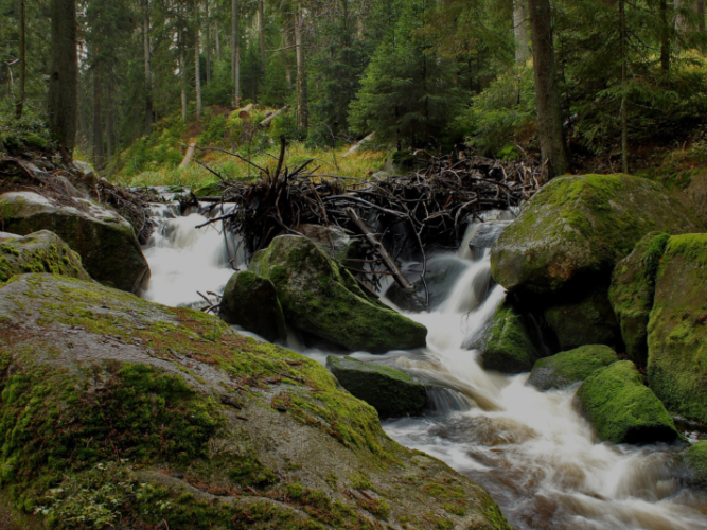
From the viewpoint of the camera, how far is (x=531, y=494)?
145 inches

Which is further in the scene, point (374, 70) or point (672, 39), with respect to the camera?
point (374, 70)

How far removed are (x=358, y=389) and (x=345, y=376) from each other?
19 cm

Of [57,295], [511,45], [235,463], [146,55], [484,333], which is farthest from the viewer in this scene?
[146,55]

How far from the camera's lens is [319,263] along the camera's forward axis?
6.89 metres

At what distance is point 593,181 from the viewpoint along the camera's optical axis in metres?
6.58

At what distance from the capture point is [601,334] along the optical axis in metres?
6.03

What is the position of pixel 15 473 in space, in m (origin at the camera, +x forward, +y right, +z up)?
(1.87, -1.19, -0.74)

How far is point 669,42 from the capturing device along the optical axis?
10.1 m

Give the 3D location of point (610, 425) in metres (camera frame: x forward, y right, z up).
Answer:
(4.27, 2.29, -1.43)

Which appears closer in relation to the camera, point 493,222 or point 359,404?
point 359,404

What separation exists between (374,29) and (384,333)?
1947cm

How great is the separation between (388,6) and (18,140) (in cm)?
1659

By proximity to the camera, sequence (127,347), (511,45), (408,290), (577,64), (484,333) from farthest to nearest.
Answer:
(511,45) → (577,64) → (408,290) → (484,333) → (127,347)

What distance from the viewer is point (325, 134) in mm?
22317

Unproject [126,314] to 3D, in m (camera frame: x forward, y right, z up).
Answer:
(2.96, -1.28, -0.28)

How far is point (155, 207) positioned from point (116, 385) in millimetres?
10825

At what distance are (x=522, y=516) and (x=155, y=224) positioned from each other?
9.74 m

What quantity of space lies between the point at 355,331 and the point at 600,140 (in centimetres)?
816

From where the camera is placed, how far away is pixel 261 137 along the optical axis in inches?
1176

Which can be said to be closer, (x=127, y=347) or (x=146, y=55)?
(x=127, y=347)

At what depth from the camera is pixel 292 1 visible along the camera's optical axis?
26101mm

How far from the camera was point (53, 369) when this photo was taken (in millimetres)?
2106
